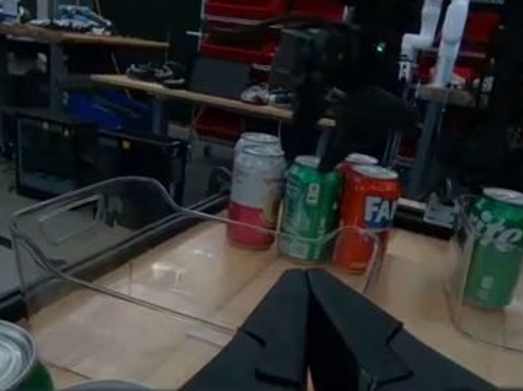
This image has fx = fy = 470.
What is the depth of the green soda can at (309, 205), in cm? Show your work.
Actual size ≈ 12.5 cm
Endpoints: (301, 259), (317, 156)
Size in pixels = √((317 − 301)² + (259 − 156)²) = 104 px
Depth = focal length × actual size ÷ size in pixels = 470 × 12.5 ÷ 104 = 56.5 cm
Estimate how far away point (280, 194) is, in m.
0.573
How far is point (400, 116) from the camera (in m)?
0.430
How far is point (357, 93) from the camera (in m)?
0.432
